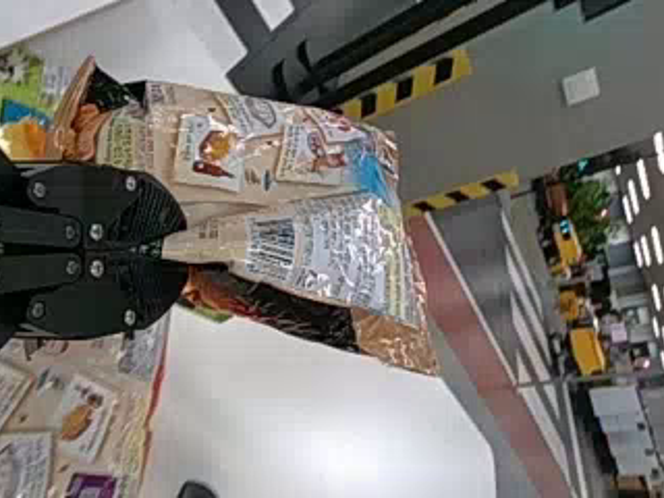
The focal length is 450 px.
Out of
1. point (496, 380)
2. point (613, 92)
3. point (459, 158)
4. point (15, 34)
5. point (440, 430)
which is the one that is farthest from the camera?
point (496, 380)

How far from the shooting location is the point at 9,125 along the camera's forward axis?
0.879 ft

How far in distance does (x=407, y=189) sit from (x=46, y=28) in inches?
86.17

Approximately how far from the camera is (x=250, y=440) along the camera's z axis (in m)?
0.413

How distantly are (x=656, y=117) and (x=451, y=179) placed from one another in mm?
884

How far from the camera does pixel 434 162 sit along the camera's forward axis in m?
2.267

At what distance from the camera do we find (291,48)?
2.357 metres

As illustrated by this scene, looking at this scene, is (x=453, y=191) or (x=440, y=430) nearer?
(x=440, y=430)

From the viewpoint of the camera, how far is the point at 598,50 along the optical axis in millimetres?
1794

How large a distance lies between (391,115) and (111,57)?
1.906 meters

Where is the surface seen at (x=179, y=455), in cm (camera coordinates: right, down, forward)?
(-11.9, 16.1, 34.9)

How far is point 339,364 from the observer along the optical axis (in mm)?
579

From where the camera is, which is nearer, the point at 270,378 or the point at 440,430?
the point at 270,378

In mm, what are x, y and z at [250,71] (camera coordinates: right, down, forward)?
(-357, -773, 1951)

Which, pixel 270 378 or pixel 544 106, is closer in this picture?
pixel 270 378

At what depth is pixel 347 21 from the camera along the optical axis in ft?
10.566

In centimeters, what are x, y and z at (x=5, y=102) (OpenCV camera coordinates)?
(-20.1, -9.0, 27.1)

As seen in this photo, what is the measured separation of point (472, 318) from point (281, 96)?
246.4cm

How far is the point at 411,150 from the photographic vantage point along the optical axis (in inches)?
88.72

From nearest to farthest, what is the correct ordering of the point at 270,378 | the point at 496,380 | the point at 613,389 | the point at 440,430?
1. the point at 270,378
2. the point at 440,430
3. the point at 496,380
4. the point at 613,389

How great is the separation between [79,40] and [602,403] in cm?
932.9

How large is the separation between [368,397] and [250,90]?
1.625m

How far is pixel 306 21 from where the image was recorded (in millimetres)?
2600
